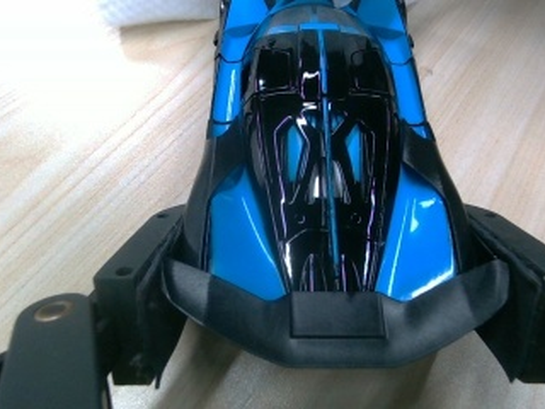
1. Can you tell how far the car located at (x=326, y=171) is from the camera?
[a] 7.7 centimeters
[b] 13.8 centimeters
[a]
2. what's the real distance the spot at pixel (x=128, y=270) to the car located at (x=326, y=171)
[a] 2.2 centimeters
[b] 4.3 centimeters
[b]
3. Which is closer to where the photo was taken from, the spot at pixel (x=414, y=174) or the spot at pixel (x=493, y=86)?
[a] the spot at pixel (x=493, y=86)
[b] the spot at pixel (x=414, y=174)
[b]
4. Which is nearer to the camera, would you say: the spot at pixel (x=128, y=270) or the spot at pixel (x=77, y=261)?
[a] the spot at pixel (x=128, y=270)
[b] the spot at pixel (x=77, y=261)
[a]
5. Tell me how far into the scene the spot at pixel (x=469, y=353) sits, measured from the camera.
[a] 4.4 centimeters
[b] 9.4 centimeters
[b]
